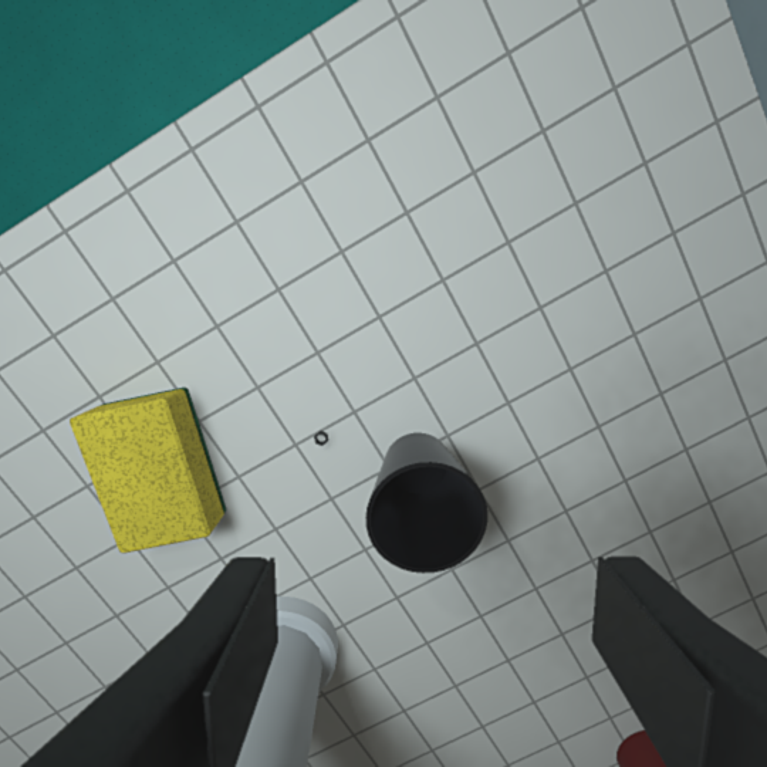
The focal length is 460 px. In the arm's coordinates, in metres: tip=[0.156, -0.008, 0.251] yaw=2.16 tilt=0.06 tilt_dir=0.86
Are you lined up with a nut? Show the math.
Nut: at (320, 442)
Where the gripper would land: (401, 379)
Offset right in the picture ≈ -0.061 m
Offset up in the picture ≈ -0.048 m
Picture right, in the arm's axes = (cos(yaw), sin(yaw)) = (cos(2.16), sin(2.16)) = (-0.556, 0.831)
Picture up, in the arm's axes = (-sin(yaw), cos(yaw)) = (-0.831, -0.556)
Move = offset right · picture right + offset up · picture up = -0.061 · (-0.556, 0.831) + (-0.048) · (-0.831, -0.556) = (0.074, -0.024) m
Target = tip + move = (0.156, -0.008) + (0.074, -0.024) = (0.230, -0.032) m
Length of the move = √(0.074² + (-0.024)²) = 0.078 m
Lined up (within 0.02 m)? 0.078 ≥ 0.02, so no
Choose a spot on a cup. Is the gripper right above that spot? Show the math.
Cup: at (425, 507)
Where the gripper would land: (401, 379)
Offset right in the picture ≈ 0.017 m
Offset up in the picture ≈ -0.092 m
Picture right, in the arm's axes = (cos(yaw), sin(yaw)) = (cos(2.16), sin(2.16)) = (-0.556, 0.831)
Picture up, in the arm's axes = (-sin(yaw), cos(yaw)) = (-0.831, -0.556)
Move = offset right · picture right + offset up · picture up = 0.017 · (-0.556, 0.831) + (-0.092) · (-0.831, -0.556) = (0.067, 0.065) m
Target = tip + move = (0.156, -0.008) + (0.067, 0.065) = (0.223, 0.057) m
Length of the move = √(0.067² + 0.065²) = 0.093 m
Lined up (within 0.02 m)? 0.093 ≥ 0.02, so no
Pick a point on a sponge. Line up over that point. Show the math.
Sponge: at (151, 469)
Where the gripper would land: (401, 379)
Offset right in the picture ≈ -0.170 m
Offset up in the picture ≈ -0.055 m
Picture right, in the arm's axes = (cos(yaw), sin(yaw)) = (cos(2.16), sin(2.16)) = (-0.556, 0.831)
Picture up, in the arm's axes = (-sin(yaw), cos(yaw)) = (-0.831, -0.556)
Move = offset right · picture right + offset up · picture up = -0.170 · (-0.556, 0.831) + (-0.055) · (-0.831, -0.556) = (0.140, -0.111) m
Target = tip + move = (0.156, -0.008) + (0.140, -0.111) = (0.296, -0.119) m
Length of the move = √(0.140² + (-0.111)²) = 0.179 m
Already lined up (within 0.02 m)? 0.179 ≥ 0.02, so no
